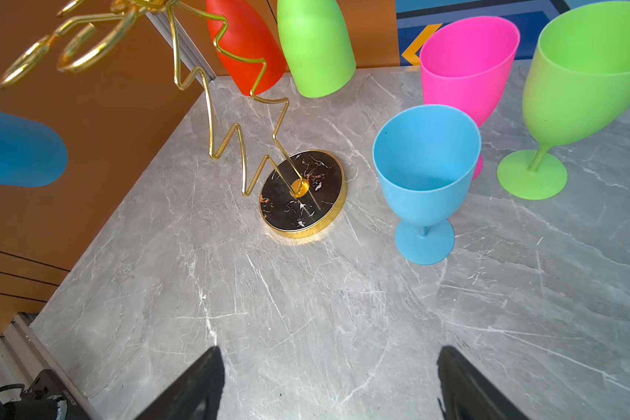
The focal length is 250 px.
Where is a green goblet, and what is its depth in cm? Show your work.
Pixel: (607, 45)
Opposite edges: (534, 56), (612, 120)
Span in pixels = sqrt((612 - 534)**2 + (120 - 56)**2) = 101 px
Real span ~ 8.1 cm
Depth = focal length * real span / span in pixels = 250 * 8.1 / 101 = 20.0 cm
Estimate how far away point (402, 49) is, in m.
0.516
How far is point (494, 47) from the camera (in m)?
0.252
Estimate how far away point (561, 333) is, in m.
0.249
